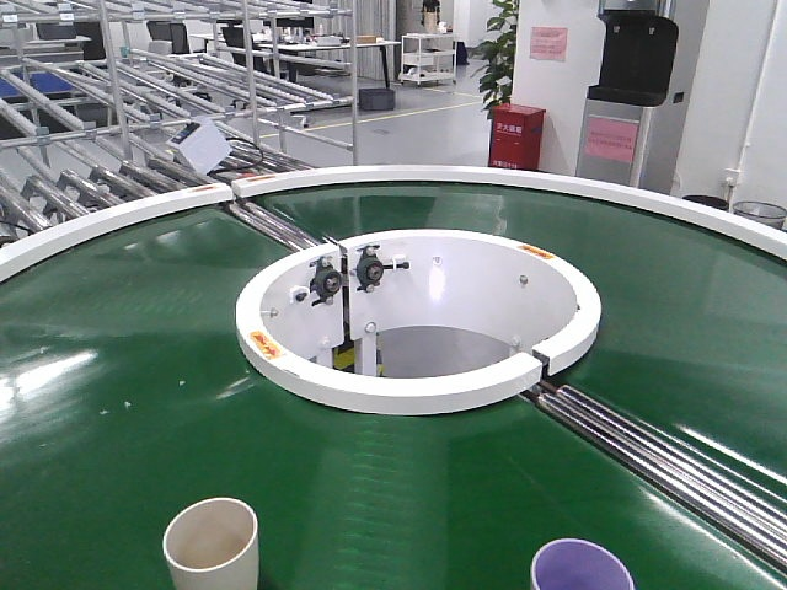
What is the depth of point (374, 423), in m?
0.809
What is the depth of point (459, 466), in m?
0.743
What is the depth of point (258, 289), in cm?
108.6
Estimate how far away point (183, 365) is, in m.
0.943
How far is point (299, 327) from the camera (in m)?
1.233
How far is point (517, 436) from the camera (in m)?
0.793
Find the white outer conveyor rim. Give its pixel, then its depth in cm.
(17, 248), 125.6 cm
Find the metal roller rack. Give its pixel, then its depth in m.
(123, 107), 2.343 m
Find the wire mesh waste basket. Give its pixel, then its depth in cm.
(758, 208), 312.0 cm
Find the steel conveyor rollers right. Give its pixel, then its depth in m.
(674, 470), 0.752 m
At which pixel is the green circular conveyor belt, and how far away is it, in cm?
(130, 395), 88.3 cm
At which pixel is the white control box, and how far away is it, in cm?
(204, 145), 204.5 cm
